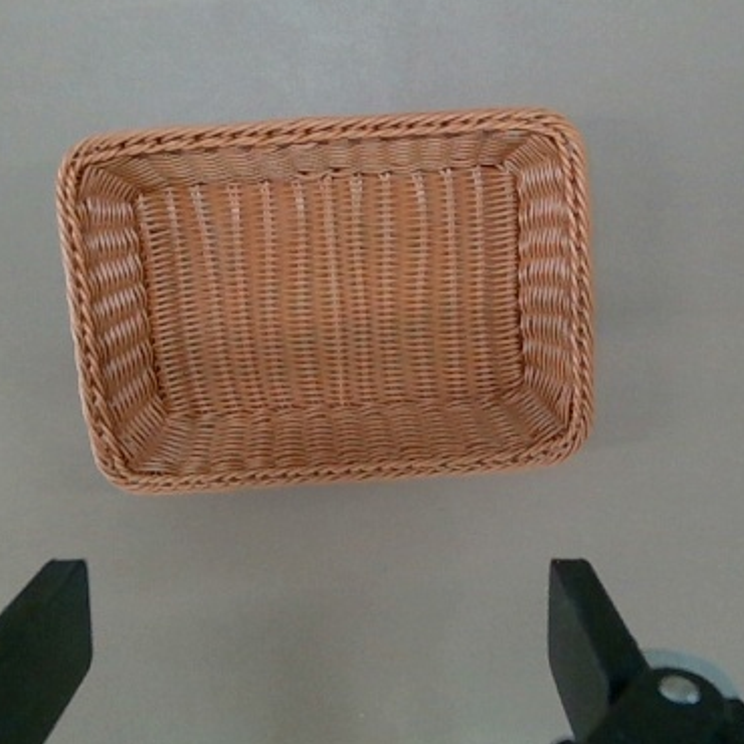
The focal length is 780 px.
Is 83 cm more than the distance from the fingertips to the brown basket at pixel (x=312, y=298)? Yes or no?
yes
